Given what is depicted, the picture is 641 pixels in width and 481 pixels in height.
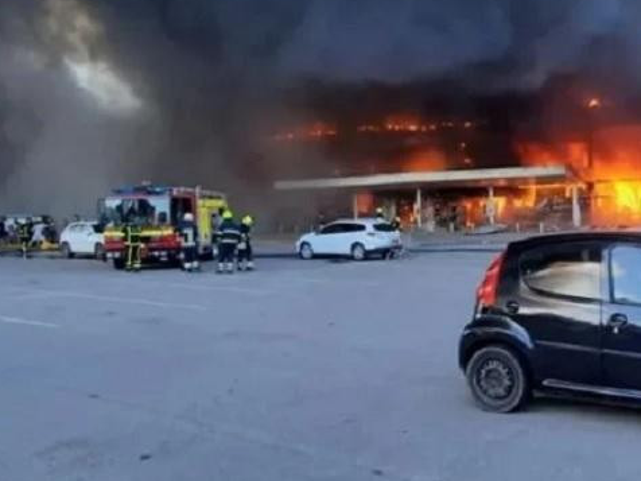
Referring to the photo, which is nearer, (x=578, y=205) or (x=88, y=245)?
(x=88, y=245)

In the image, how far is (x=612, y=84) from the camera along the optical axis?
52.4m

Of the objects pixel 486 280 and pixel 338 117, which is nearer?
pixel 486 280

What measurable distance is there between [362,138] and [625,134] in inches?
783

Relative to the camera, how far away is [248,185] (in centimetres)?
5782

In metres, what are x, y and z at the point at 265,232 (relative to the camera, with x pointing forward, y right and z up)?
(53.91, -3.61, 0.56)

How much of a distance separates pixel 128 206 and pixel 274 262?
4915 mm

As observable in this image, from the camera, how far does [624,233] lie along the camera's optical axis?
17.6 ft

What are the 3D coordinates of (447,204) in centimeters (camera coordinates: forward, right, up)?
(5307, 858, 246)

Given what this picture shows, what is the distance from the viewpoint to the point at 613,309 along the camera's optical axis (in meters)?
5.23

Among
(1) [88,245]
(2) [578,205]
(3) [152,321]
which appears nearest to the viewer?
(3) [152,321]

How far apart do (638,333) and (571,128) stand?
5470 centimetres

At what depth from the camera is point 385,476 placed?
443 centimetres

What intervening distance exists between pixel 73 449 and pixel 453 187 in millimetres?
48709

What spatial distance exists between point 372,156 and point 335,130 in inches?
142

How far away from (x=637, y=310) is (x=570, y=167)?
4641 centimetres

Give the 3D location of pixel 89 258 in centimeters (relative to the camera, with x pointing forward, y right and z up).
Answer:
(3007, -840, -63)

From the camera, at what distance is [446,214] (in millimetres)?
50711

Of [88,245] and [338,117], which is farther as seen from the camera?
[338,117]

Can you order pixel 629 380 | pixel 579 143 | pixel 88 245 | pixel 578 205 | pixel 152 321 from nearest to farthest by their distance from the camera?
pixel 629 380 → pixel 152 321 → pixel 88 245 → pixel 578 205 → pixel 579 143

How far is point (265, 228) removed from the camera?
180 feet

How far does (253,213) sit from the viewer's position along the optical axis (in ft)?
184

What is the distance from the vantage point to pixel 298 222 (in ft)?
177
